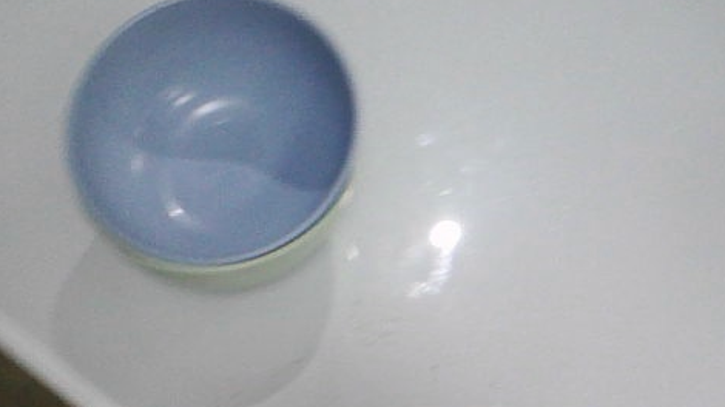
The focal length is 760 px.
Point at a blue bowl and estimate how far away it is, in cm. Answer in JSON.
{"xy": [213, 121], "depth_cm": 41.0}
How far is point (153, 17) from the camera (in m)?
0.369
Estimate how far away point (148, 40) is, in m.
0.375
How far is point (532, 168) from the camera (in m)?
0.447
